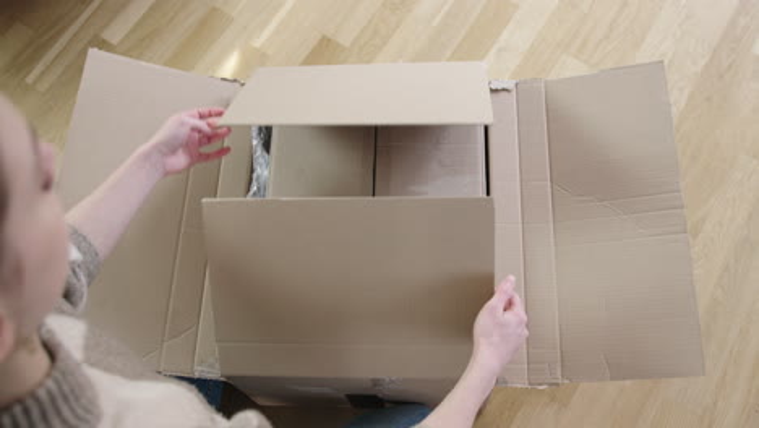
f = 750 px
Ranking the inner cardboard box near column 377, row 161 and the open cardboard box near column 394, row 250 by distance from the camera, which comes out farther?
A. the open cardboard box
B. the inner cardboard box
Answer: B
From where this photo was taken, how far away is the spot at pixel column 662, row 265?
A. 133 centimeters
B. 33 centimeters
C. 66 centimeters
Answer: A
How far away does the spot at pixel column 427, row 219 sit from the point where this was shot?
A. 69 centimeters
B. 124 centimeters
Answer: B
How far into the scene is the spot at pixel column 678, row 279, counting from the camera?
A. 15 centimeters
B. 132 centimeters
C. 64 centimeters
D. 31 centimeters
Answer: B
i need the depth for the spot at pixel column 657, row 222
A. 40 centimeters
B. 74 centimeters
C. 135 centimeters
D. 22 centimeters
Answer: C
